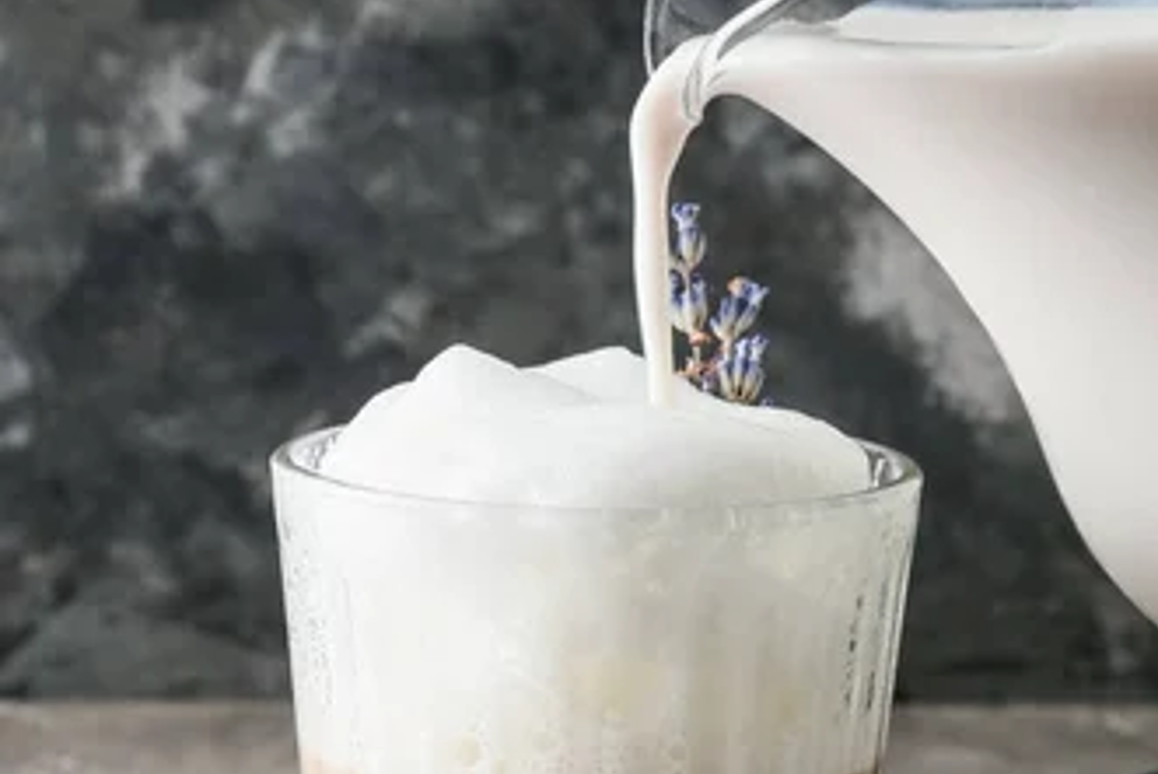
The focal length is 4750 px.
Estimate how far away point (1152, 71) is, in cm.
62.4
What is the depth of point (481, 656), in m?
0.611
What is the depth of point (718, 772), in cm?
61.7
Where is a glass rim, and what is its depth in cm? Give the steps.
Pixel: (599, 516)
Endpoints: (271, 467), (914, 488)
Apparent size = √((914 − 271)² + (488 − 467)²) = 643 px
Physical size ≈ 8.7 cm
Distance = focal length × physical size ÷ apparent size = 4750 × 8.7 ÷ 643 = 64.3 cm
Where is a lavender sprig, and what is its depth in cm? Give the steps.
Pixel: (718, 323)
Endpoints: (676, 208), (743, 401)
Apparent size = √((743 − 676)² + (401 − 208)²) = 204 px
Physical size ≈ 2.9 cm
Distance = focal length × physical size ÷ apparent size = 4750 × 2.9 ÷ 204 = 67.5 cm
